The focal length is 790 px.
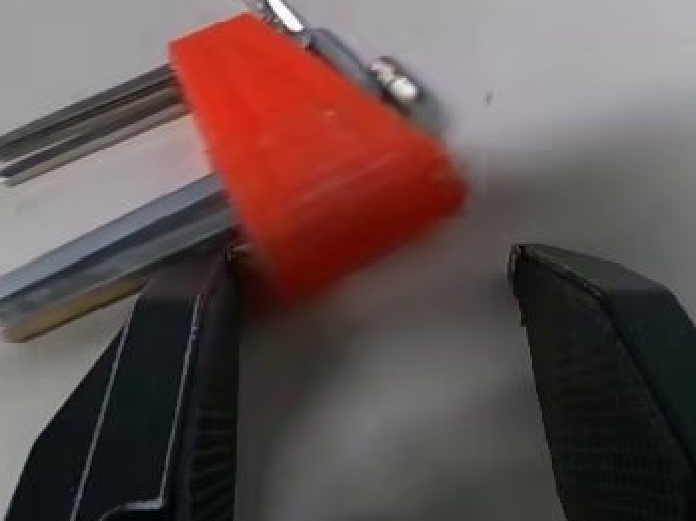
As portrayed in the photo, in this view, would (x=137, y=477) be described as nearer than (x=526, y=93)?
Yes

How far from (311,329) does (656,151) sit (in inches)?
2.29

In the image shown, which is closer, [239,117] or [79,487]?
[79,487]

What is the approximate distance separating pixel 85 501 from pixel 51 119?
7.3 centimetres

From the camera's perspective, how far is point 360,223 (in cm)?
9.6

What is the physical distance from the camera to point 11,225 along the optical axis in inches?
4.27

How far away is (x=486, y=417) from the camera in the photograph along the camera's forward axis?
3.92 inches

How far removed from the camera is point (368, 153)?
0.318 feet

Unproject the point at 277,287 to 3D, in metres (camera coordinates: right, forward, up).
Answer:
(-0.009, 0.105, -0.003)

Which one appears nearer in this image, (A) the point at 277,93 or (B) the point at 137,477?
(B) the point at 137,477

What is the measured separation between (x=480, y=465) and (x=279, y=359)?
28 mm

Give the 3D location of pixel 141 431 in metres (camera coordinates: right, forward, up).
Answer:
(-0.017, 0.064, -0.014)

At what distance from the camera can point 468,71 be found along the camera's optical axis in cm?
12.6

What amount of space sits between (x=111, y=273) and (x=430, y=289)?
0.042 m

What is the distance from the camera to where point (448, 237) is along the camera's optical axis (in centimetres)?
11.3

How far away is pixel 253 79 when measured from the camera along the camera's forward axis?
0.335 feet

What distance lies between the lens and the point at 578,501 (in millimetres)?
85

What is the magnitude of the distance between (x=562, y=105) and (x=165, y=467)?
0.087 m

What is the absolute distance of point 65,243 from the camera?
0.106 m

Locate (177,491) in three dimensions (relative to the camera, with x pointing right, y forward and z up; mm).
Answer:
(-13, 61, -18)
